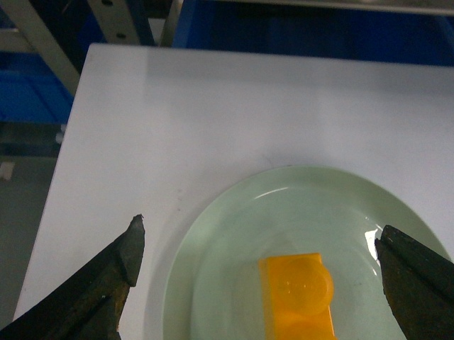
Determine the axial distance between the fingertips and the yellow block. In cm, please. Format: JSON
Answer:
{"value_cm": 1.3}
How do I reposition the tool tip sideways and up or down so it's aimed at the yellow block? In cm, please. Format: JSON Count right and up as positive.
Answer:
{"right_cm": 2.1, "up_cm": -4.0}
